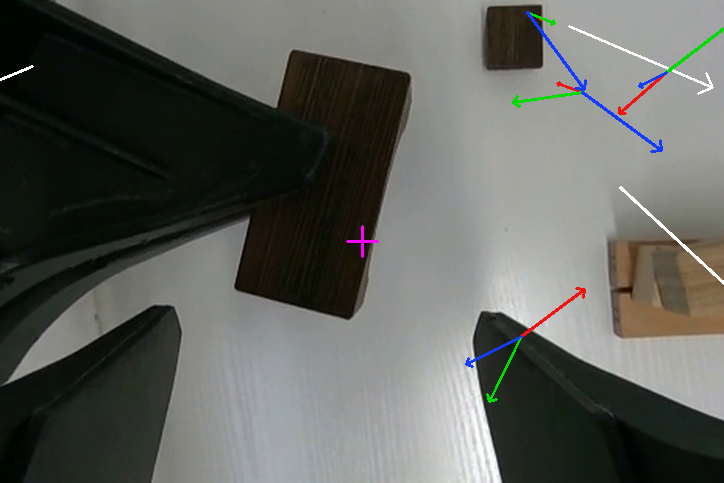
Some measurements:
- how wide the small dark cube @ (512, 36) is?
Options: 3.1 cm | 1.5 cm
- 3.1 cm
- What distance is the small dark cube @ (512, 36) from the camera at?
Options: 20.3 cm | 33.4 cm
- 33.4 cm
